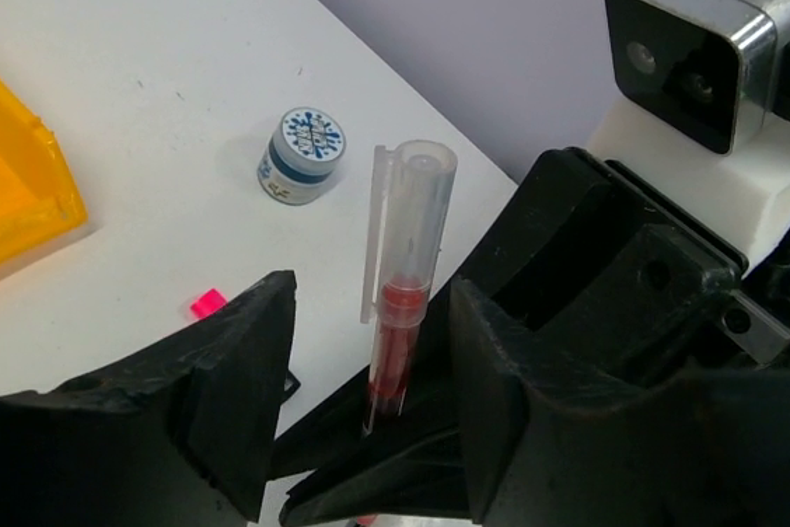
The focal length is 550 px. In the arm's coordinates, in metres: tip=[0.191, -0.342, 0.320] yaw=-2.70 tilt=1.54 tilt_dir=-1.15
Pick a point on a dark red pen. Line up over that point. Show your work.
Dark red pen: pixel (398, 306)
Where the gripper would land: (176, 496)
Error right in the image ≈ -0.005 m (as if seen from straight overhead; perspective puts the point's pixel right of the landing spot)
Error up in the image ≈ -0.020 m (as if seen from straight overhead; perspective puts the point's pixel above the landing spot)
Image right, in the arm's axes = (cos(yaw), sin(yaw)) = (cos(-2.70), sin(-2.70)) = (-0.904, -0.427)
Image up, in the arm's axes = (-sin(yaw), cos(yaw)) = (0.427, -0.904)
Move = error right · image right + error up · image up = -0.005 · (-0.904, -0.427) + (-0.020) · (0.427, -0.904) = (-0.004, 0.020) m
New position = tip + move = (0.191, -0.342) + (-0.004, 0.020) = (0.187, -0.322) m
Distance to move = √((-0.004)² + 0.020²) = 0.02040 m
Lined up to begin with (within 0.02 m)? 0.02040 ≥ 0.02, so no
